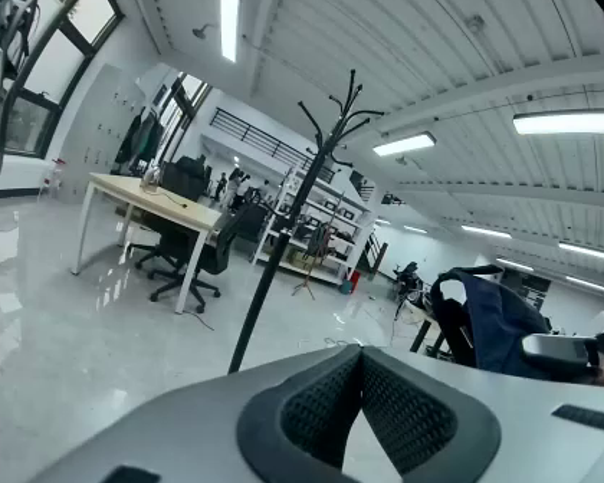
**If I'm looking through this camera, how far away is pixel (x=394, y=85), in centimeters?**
Its depth is about 201.5 cm.

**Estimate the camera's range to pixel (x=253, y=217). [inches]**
It's 161.4 in away.

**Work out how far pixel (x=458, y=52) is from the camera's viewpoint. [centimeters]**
Pixel (x=458, y=52) sits about 115.6 cm away.

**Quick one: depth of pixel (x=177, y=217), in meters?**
Roughly 1.513 m.

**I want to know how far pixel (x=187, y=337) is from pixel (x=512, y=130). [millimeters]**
Best guess: 3555 mm.

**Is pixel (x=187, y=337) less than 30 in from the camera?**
Nope

